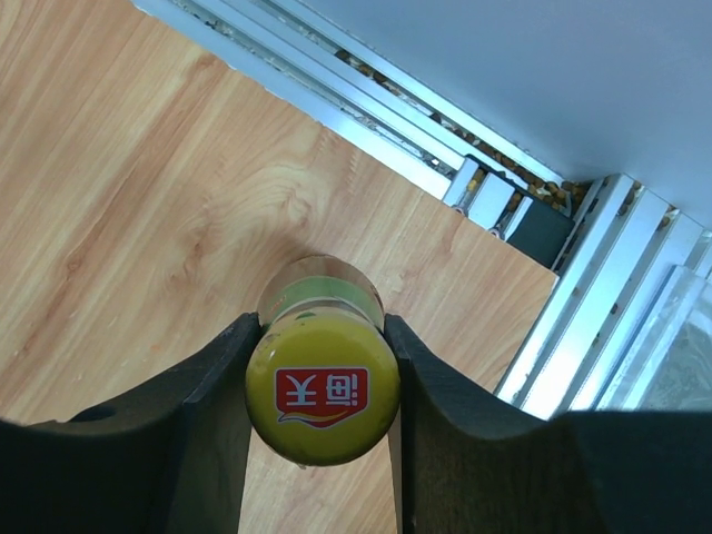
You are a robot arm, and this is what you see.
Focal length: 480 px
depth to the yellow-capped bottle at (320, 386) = 97mm.
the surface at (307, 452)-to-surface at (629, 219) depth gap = 220mm.
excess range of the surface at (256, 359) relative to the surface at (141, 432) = 37mm.
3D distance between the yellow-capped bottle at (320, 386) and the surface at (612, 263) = 282mm.
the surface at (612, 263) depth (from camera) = 317mm.
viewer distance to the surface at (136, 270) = 273mm.
